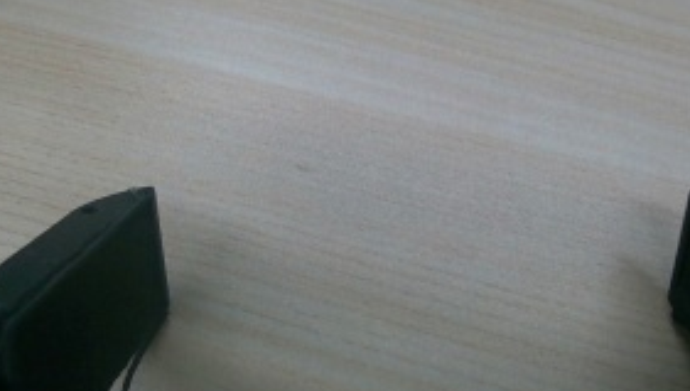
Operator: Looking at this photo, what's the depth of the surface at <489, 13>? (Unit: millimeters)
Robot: Around 129 mm.
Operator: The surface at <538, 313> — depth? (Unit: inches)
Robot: Around 3.9 in.
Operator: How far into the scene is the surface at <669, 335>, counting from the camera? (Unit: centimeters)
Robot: Around 9.6 cm.
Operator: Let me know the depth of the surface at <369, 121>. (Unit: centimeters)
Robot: Around 11.7 cm.
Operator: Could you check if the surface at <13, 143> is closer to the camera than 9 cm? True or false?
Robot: False.
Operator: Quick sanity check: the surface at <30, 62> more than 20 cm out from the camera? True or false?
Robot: False.
